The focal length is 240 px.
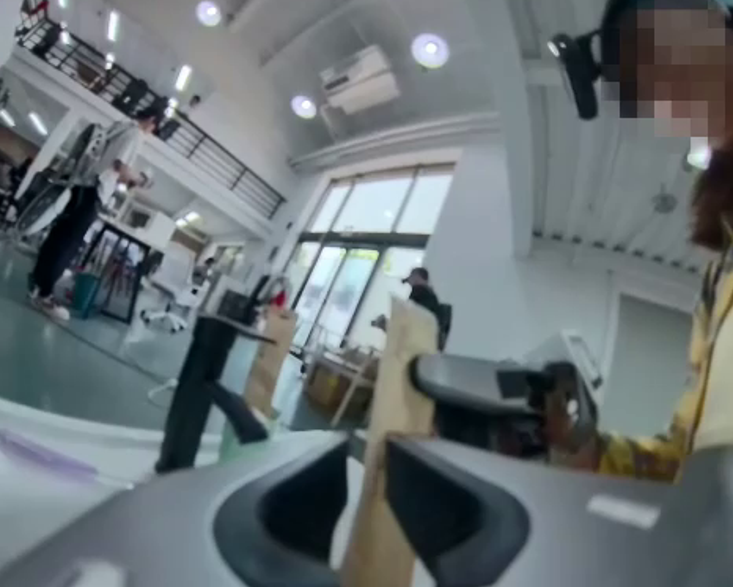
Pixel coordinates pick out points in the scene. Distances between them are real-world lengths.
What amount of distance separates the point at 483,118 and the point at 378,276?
3230mm

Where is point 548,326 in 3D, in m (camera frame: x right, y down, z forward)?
(1.885, 0.310, 2.083)

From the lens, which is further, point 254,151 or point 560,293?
point 254,151

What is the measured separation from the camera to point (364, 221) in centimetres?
461.3

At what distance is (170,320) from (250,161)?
4.791 meters

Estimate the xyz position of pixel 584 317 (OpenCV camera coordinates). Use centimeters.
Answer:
(224.7, 19.6, 192.0)

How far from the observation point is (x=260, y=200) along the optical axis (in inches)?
225.08

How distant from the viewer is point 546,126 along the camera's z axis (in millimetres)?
1302

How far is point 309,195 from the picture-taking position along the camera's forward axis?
550.7cm

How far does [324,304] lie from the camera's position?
4.184 metres

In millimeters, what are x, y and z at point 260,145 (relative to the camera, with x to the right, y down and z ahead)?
(-2701, -3846, 5351)

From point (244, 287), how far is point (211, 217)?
2629 millimetres

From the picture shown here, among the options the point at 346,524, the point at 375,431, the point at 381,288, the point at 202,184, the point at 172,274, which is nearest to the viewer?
the point at 375,431

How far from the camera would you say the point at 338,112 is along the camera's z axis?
4951 millimetres

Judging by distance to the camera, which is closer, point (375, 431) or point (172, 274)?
point (375, 431)

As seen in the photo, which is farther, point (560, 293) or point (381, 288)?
point (381, 288)

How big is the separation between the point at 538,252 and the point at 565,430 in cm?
301.1

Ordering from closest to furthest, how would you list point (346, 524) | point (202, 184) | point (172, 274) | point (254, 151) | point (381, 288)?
point (346, 524) < point (172, 274) < point (381, 288) < point (202, 184) < point (254, 151)

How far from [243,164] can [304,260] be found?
10.001 feet

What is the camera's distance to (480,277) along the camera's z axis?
2.664 m

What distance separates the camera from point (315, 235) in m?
5.065

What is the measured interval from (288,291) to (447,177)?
3.629 meters

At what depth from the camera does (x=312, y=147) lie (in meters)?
6.202
